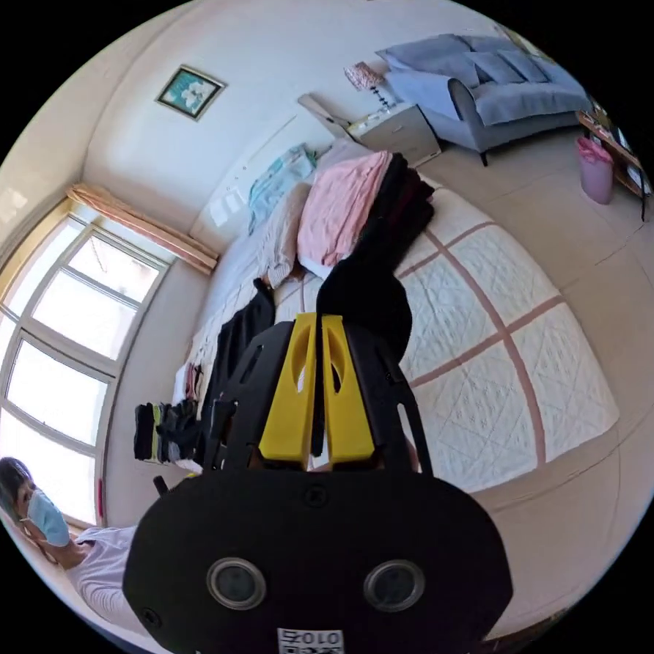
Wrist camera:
| true distance the surface at (381, 429) to the surface at (160, 365) | 2.2 m |
| the surface at (202, 191) z distance from camera | 1.8 m |
| viewer distance to the surface at (160, 207) | 1.8 m |
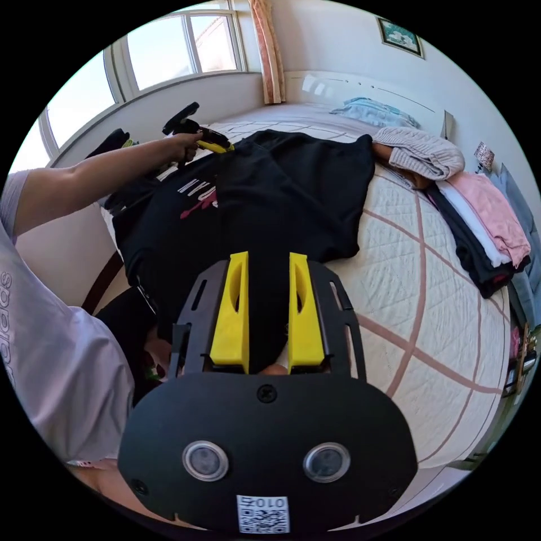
| true distance the surface at (185, 222) to the surface at (287, 248) | 0.2 m |
| the surface at (167, 187) z distance from camera | 0.4 m |
| viewer distance to the surface at (185, 222) | 0.3 m |
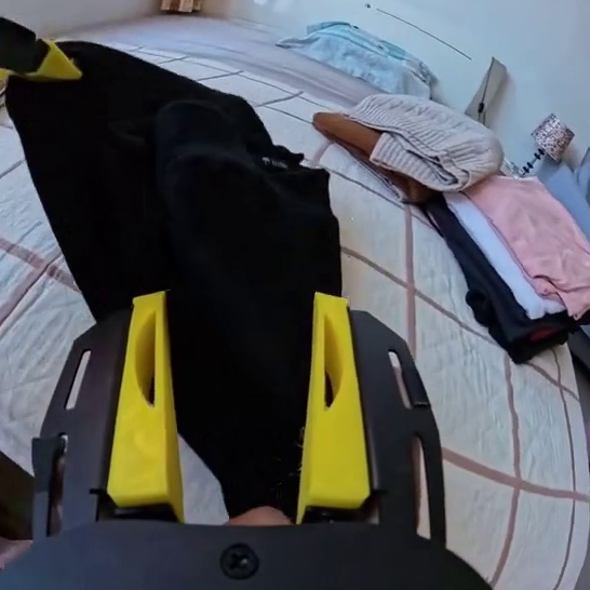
| true distance the surface at (499, 378) to the surface at (428, 188) | 0.4 m |
| the surface at (428, 188) z distance from camera | 0.5 m |
| viewer distance to the surface at (270, 63) | 1.0 m |
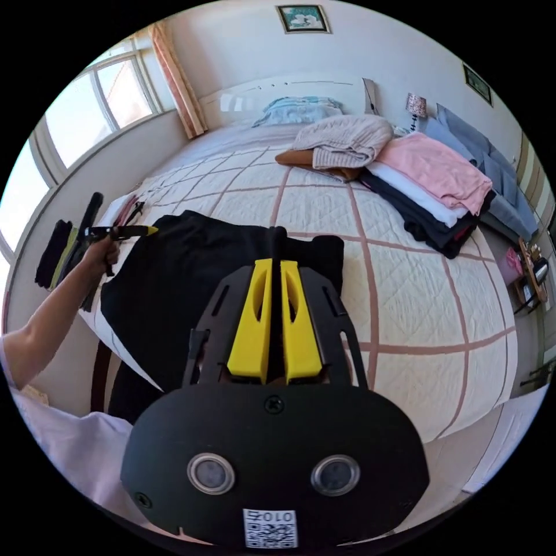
| true distance the surface at (222, 186) to the surface at (380, 339) | 0.6 m |
| the surface at (250, 178) z distance from camera | 0.5 m |
| viewer distance to the surface at (380, 339) | 0.2 m |
